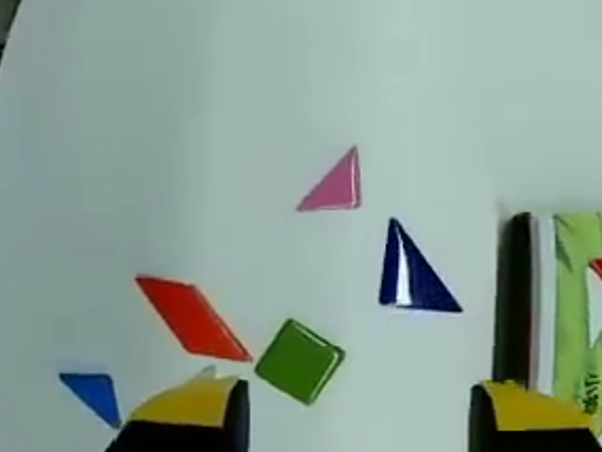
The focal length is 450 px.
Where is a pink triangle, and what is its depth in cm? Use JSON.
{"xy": [340, 187], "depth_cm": 21.2}
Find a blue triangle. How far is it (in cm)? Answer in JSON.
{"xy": [405, 266], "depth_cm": 21.1}
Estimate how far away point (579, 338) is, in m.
0.199
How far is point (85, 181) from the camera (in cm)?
18.8
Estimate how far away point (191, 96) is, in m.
0.205
